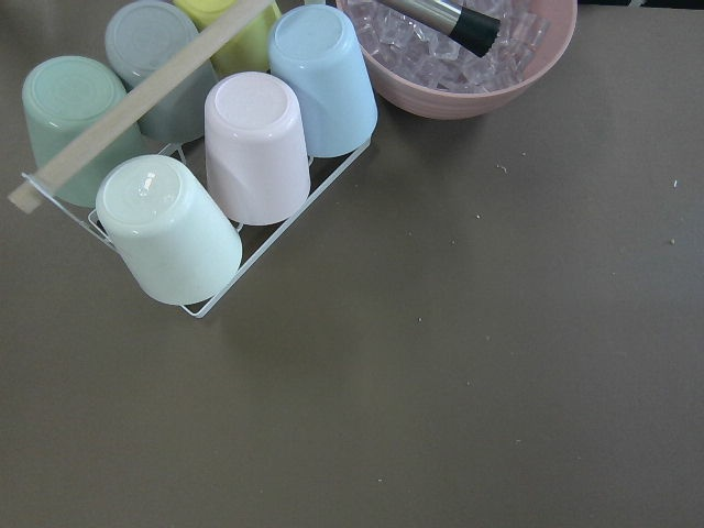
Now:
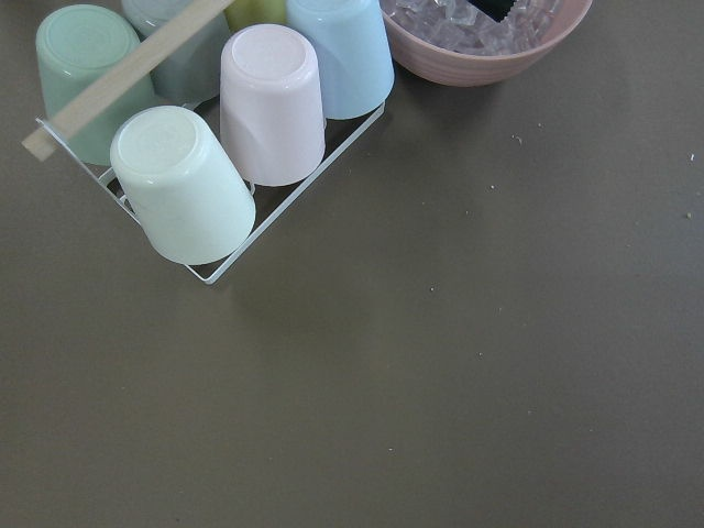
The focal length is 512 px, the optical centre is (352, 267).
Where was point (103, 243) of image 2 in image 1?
[94, 279]
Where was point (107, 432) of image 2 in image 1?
[98, 469]
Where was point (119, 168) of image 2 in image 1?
[104, 217]
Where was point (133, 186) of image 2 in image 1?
[118, 236]
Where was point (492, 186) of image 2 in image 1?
[477, 216]
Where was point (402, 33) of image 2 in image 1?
[384, 72]
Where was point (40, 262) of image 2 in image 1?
[31, 299]
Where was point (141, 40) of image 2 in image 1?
[127, 90]
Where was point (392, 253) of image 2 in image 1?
[379, 284]
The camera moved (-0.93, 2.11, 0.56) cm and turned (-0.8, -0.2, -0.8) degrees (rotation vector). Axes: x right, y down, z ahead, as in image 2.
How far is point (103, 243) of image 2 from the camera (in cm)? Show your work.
Match in image 1: (94, 279)
Lens distortion: small
Corrected for the turn = (94, 279) rotated by (0.8, 0.2, 0.8) degrees = (96, 268)
Parallax in y = 268 - 243 = 25 px
Pixels from centre = 268 - 267 = 1 px
Depth = (focal length × move down - pixels from centre × move ahead) / parallax = (512 × 2.11 - 1 × 0.56) / 25 = (1080.32 - 0.56) / 25 = 1079.76 / 25 = 43.2 cm
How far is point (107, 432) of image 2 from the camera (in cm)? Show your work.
Match in image 1: (98, 469)
Lens distortion: small
Corrected for the turn = (98, 469) rotated by (0.8, 0.2, 0.8) degrees = (99, 457)
Parallax in y = 457 - 432 = 25 px
Pixels from centre = 457 - 267 = 190 px
Depth = (focal length × move down - pixels from centre × move ahead) / parallax = (512 × 2.11 - 190 × 0.56) / 25 = (1080.32 - 106.4) / 25 = 973.92 / 25 = 39.0 cm
